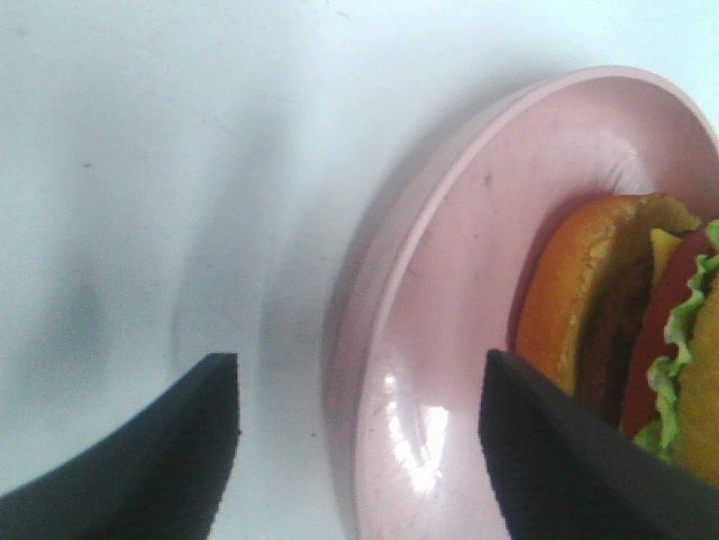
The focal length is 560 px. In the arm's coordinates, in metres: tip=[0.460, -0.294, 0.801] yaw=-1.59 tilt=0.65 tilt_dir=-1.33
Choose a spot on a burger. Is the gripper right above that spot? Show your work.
Burger: at (618, 323)
Spot straight below the gripper: (268, 337)
Offset right in the image: about 0.095 m
Offset up in the image: about -0.002 m
Image right, in the arm's axes = (cos(yaw), sin(yaw)) = (cos(-1.59), sin(-1.59)) = (-0.019, -1.000)
Image up, in the arm's axes = (-sin(yaw), cos(yaw)) = (1.000, -0.019)
Move = offset right * image right + offset up * image up = 0.095 * (-0.019, -1.000) + (-0.002) * (1.000, -0.019) = (-0.004, -0.095) m
Target = tip + move = (0.460, -0.294) + (-0.004, -0.095) = (0.456, -0.389) m
Distance to move = sqrt((-0.004)^2 + (-0.095)^2) = 0.095 m
Lined up (within 0.02 m)? 0.095 >= 0.02, so no
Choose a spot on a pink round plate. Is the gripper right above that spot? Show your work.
Pink round plate: at (445, 267)
Spot straight below the gripper: (268, 337)
Offset right in the image: about 0.065 m
Offset up in the image: about 0.010 m
Image right, in the arm's axes = (cos(yaw), sin(yaw)) = (cos(-1.59), sin(-1.59)) = (-0.019, -1.000)
Image up, in the arm's axes = (-sin(yaw), cos(yaw)) = (1.000, -0.019)
Move = offset right * image right + offset up * image up = 0.065 * (-0.019, -1.000) + 0.010 * (1.000, -0.019) = (0.009, -0.065) m
Target = tip + move = (0.460, -0.294) + (0.009, -0.065) = (0.469, -0.359) m
Distance to move = sqrt(0.009^2 + (-0.065)^2) = 0.066 m
Lined up (within 0.02 m)? 0.066 >= 0.02, so no
